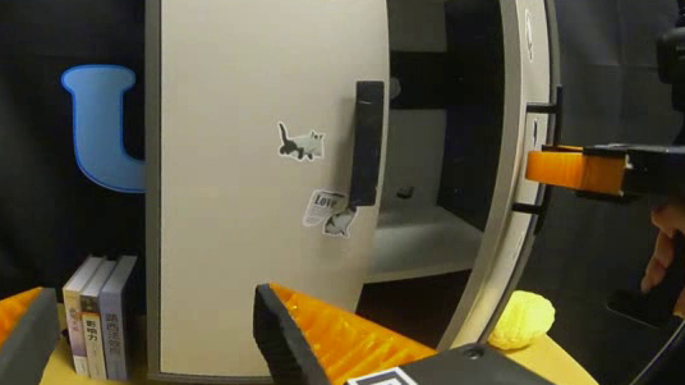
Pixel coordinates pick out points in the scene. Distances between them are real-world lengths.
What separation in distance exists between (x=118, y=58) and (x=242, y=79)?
472 mm

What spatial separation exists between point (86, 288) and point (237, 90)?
44.8 cm

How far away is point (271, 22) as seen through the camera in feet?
1.297

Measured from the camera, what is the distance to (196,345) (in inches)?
20.47

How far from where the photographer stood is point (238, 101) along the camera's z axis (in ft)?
1.356

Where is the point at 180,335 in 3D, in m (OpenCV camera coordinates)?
(-0.195, 0.233, 0.508)

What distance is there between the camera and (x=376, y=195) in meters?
0.489

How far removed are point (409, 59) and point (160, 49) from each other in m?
0.516

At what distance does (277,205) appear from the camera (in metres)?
0.466

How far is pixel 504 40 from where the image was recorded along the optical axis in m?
0.581

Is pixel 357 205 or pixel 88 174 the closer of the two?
pixel 357 205

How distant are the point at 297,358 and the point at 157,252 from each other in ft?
1.300

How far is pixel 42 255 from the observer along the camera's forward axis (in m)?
0.779

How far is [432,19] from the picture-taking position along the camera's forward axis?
0.745 m

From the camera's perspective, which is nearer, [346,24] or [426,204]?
[346,24]

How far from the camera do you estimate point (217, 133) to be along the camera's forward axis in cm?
41.9

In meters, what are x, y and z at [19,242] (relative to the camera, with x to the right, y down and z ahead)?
(-0.724, 0.180, 0.742)

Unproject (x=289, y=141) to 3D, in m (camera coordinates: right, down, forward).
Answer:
(-0.058, -0.063, 0.444)

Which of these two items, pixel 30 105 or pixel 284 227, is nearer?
pixel 284 227

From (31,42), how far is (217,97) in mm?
578

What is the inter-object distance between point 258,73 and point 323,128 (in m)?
0.099
